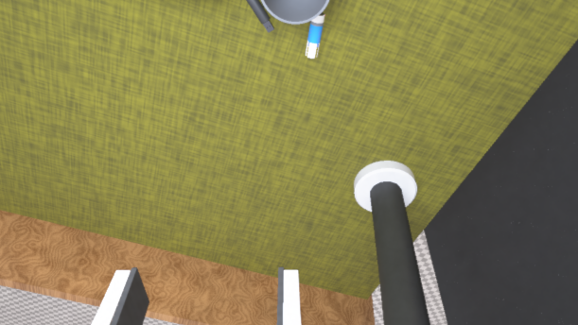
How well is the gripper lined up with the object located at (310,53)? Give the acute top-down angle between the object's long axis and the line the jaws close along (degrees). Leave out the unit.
83
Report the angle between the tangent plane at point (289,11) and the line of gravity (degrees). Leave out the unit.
5
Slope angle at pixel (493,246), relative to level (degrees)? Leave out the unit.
90
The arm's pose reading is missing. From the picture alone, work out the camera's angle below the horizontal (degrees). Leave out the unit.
51
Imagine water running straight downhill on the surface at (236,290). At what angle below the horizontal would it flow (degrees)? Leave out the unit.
90
